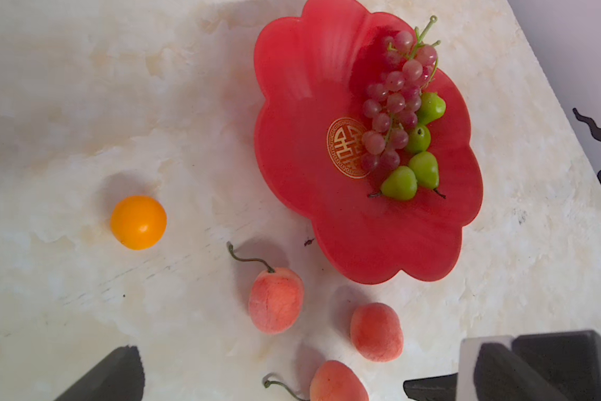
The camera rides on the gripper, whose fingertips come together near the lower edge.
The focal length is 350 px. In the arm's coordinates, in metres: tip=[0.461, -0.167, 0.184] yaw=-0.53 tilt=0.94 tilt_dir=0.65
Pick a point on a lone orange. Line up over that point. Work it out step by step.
Lone orange: at (138, 222)
Spot straight below the gripper: (184, 338)
Gap right in the picture ≈ -0.041 m
Gap up in the picture ≈ 0.063 m
Picture right, in the arm's axes = (cos(yaw), sin(yaw)) = (cos(-0.53), sin(-0.53)) = (0.863, -0.506)
Picture up, in the arm's axes = (-sin(yaw), cos(yaw)) = (0.506, 0.863)
Move = gap right × picture right + gap up × picture up = -0.041 × (0.863, -0.506) + 0.063 × (0.506, 0.863) = (-0.004, 0.075) m
New position = tip + move = (0.461, -0.167) + (-0.004, 0.075) = (0.457, -0.092) m
Length of the move = √((-0.004)² + 0.075²) = 0.075 m
Lined up before the move (within 0.02 m)? 0.075 ≥ 0.02, so no
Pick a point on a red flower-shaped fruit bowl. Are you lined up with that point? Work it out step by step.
Red flower-shaped fruit bowl: at (314, 85)
Spot straight below the gripper: (184, 338)
Gap right in the picture ≈ 0.098 m
Gap up in the picture ≈ 0.209 m
Picture right, in the arm's axes = (cos(yaw), sin(yaw)) = (cos(-0.53), sin(-0.53)) = (0.863, -0.506)
Picture up, in the arm's axes = (-sin(yaw), cos(yaw)) = (0.506, 0.863)
Move = gap right × picture right + gap up × picture up = 0.098 × (0.863, -0.506) + 0.209 × (0.506, 0.863) = (0.190, 0.131) m
New position = tip + move = (0.461, -0.167) + (0.190, 0.131) = (0.651, -0.036) m
Length of the move = √(0.190² + 0.131²) = 0.231 m
Lined up (within 0.02 m)? 0.231 ≥ 0.02, so no
